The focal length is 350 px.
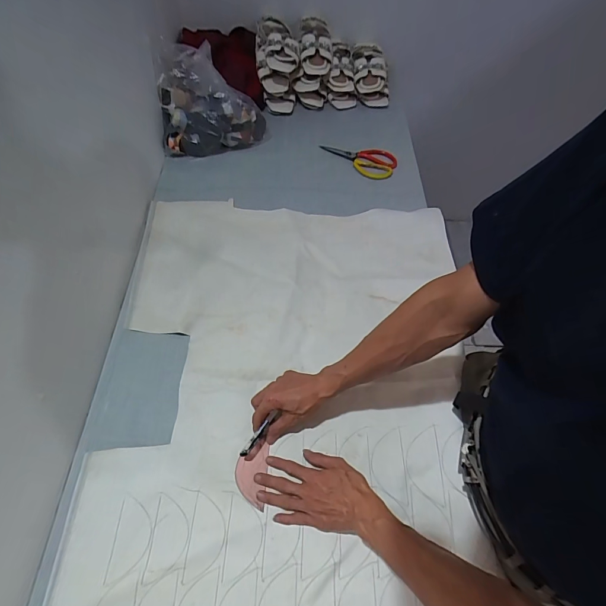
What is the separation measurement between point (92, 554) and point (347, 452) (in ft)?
1.350

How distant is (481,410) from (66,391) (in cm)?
69.3

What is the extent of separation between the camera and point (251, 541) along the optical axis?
527 mm

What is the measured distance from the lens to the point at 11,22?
65.7cm

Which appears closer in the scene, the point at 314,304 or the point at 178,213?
the point at 314,304

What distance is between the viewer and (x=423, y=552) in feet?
1.246

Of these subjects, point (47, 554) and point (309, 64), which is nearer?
point (47, 554)

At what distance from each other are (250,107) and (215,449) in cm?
81.9

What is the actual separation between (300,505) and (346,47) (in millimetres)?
1204

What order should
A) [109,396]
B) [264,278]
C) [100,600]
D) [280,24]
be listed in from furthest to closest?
[280,24] → [264,278] → [109,396] → [100,600]

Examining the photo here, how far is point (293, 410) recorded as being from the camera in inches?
21.68

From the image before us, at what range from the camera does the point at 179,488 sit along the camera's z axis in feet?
1.832

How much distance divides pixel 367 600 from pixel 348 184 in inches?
33.80

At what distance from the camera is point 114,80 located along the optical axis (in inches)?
31.22

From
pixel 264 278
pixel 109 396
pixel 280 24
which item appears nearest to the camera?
pixel 109 396

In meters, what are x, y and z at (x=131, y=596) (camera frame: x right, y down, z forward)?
(-0.243, 0.418, 0.491)

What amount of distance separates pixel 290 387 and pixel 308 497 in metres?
0.162

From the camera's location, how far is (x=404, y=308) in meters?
0.435

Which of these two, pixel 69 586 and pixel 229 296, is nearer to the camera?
pixel 69 586

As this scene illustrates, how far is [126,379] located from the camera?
65.1cm

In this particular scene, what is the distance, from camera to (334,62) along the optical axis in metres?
0.989

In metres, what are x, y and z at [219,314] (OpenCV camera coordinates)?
(-0.170, 0.024, 0.704)

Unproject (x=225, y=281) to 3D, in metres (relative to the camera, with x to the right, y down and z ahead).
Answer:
(-0.169, -0.046, 0.752)
